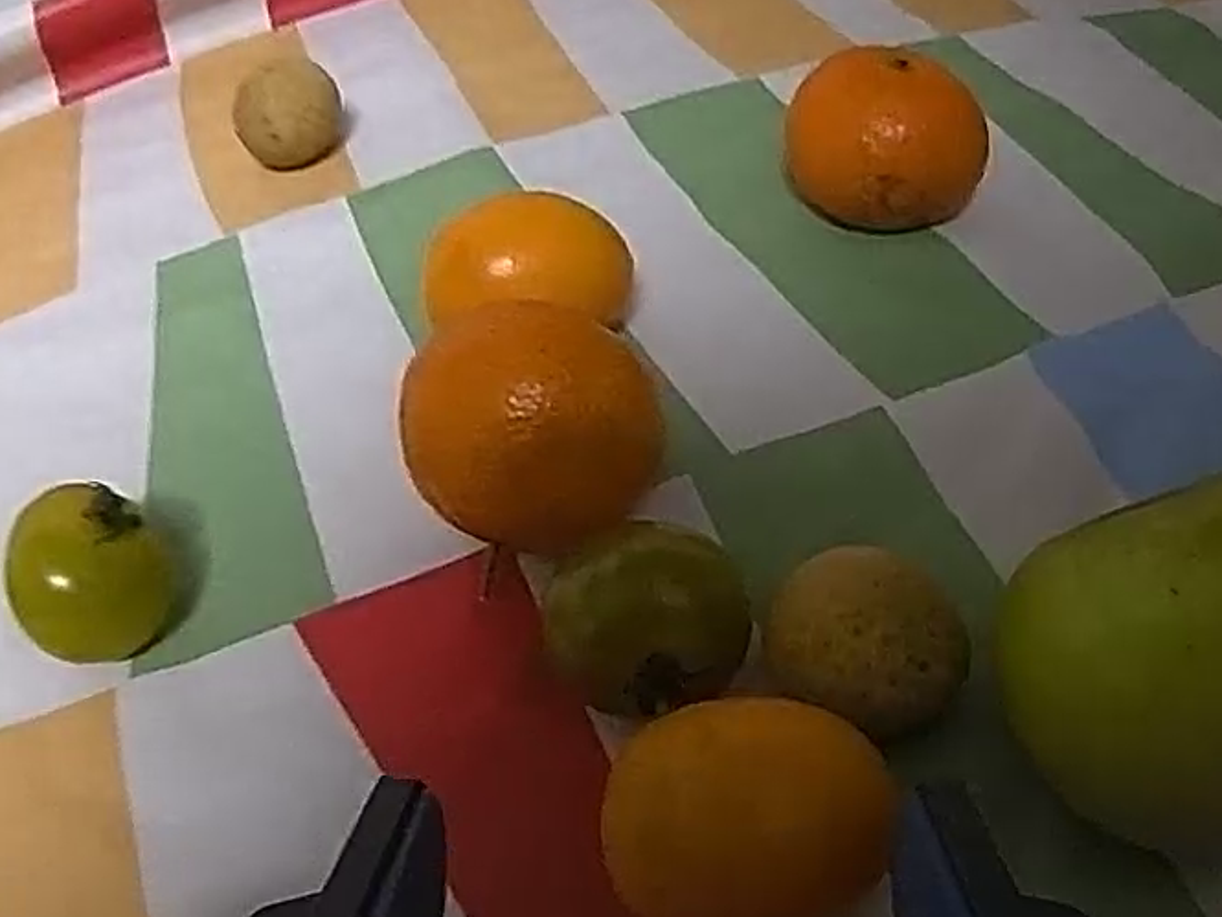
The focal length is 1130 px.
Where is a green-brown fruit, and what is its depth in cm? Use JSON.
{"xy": [647, 612], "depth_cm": 14.6}
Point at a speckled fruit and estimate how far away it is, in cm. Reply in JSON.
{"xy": [864, 640], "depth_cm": 14.3}
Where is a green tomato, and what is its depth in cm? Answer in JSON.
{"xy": [87, 570], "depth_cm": 15.8}
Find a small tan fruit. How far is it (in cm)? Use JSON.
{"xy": [285, 113], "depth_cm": 24.7}
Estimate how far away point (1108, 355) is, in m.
0.205
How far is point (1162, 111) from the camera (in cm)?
26.5
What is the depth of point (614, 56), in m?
0.286
